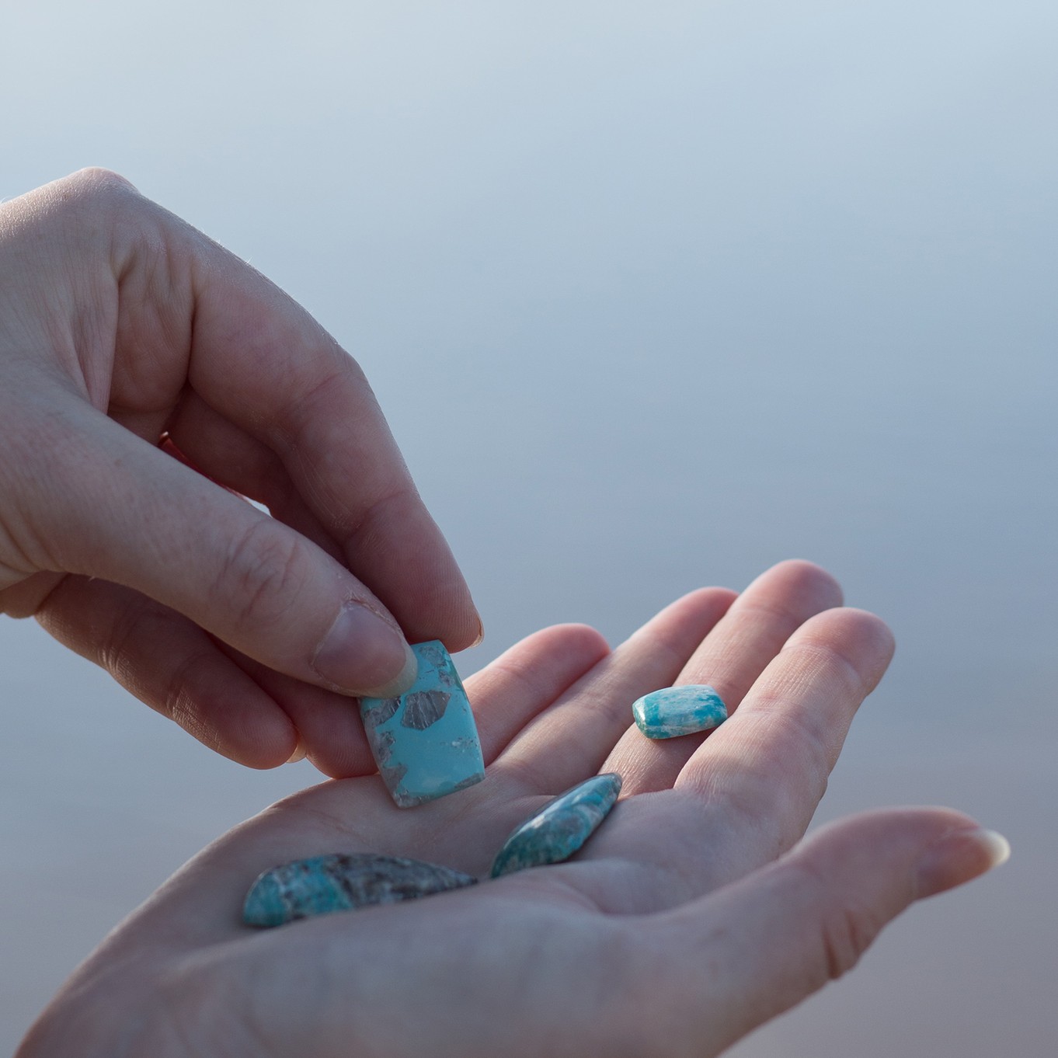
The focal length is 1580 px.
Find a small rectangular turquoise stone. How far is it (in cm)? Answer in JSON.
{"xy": [426, 733], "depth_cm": 28.6}
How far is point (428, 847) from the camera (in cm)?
27.6
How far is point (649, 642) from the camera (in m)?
0.352
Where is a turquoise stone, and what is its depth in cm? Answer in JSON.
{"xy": [342, 887], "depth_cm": 24.6}
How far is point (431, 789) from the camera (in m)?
0.283
